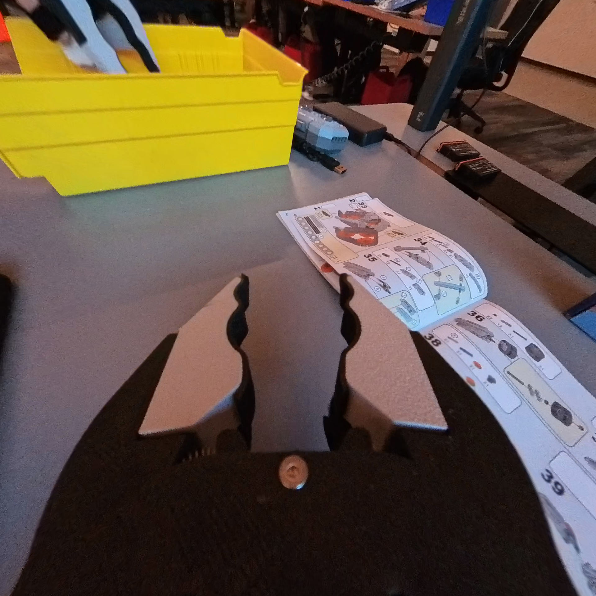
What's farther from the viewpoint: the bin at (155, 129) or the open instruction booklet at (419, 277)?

Probably the bin.

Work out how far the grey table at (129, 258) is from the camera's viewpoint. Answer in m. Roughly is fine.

Roughly 0.22 m from the viewpoint.

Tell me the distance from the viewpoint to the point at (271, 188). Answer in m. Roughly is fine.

About 0.31 m from the camera.

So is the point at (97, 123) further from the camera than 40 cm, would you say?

Nope.

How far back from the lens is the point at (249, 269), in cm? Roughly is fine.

I'd estimate 23 cm.

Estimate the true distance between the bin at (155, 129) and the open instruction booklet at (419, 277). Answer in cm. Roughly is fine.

Approximately 29 cm.

